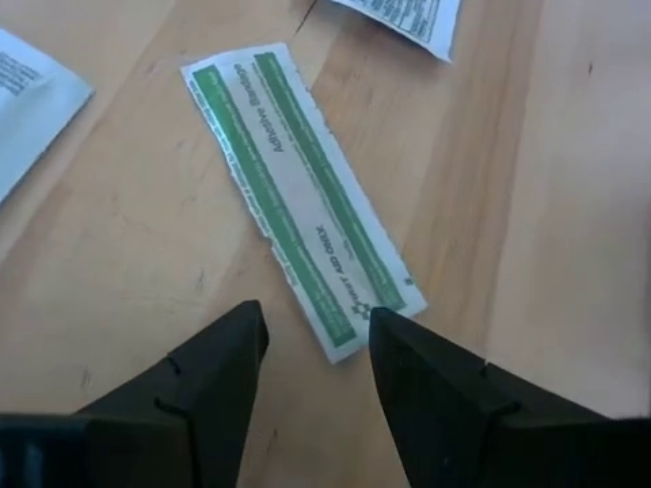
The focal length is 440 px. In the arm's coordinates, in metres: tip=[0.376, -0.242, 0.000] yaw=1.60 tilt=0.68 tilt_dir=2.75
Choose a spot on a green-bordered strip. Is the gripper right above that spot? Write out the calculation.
Green-bordered strip: pixel (296, 193)
Spot straight below the gripper: (306, 324)
Gap right in the image ≈ -0.009 m
Gap up in the image ≈ 0.026 m
Image right, in the arm's axes = (cos(yaw), sin(yaw)) = (cos(1.60), sin(1.60)) = (-0.029, 1.000)
Image up, in the arm's axes = (-sin(yaw), cos(yaw)) = (-1.000, -0.029)
Move = gap right * image right + gap up * image up = -0.009 * (-0.029, 1.000) + 0.026 * (-1.000, -0.029) = (-0.026, -0.010) m
New position = tip + move = (0.376, -0.242) + (-0.026, -0.010) = (0.350, -0.252) m
Distance to move = sqrt((-0.026)^2 + (-0.010)^2) = 0.028 m
Lined up (within 0.02 m)? 0.028 >= 0.02, so no
